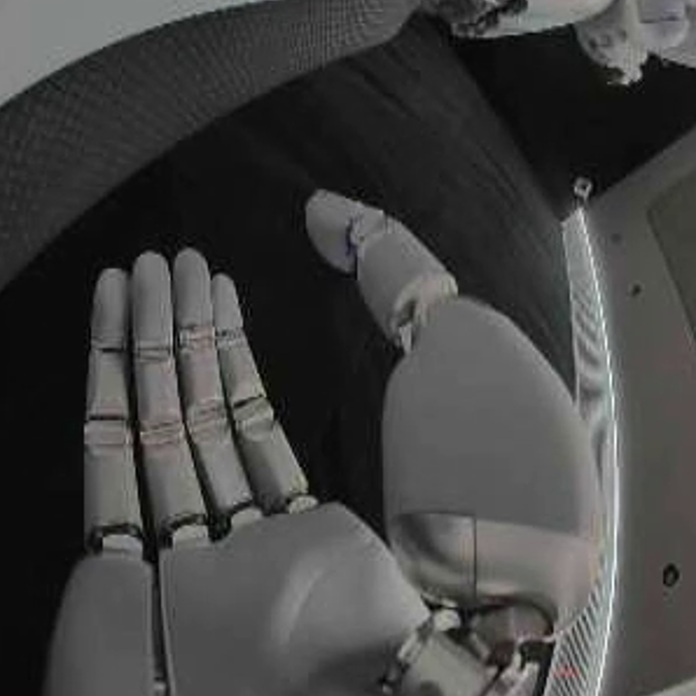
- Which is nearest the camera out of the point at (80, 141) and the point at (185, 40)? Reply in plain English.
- From the camera's viewpoint, the closer of the point at (80, 141) and the point at (185, 40) is the point at (80, 141).
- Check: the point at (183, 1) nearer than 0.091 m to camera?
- no
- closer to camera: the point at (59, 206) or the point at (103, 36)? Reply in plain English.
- The nearer to the camera, of the point at (59, 206) and the point at (103, 36), is the point at (103, 36).
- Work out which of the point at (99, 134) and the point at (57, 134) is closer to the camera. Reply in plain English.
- Of the point at (57, 134) and the point at (99, 134), the one nearer the lens is the point at (57, 134).
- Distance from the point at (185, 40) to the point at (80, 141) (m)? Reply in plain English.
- The 3D distance between the point at (80, 141) and the point at (185, 40) comes to 0.093 m.
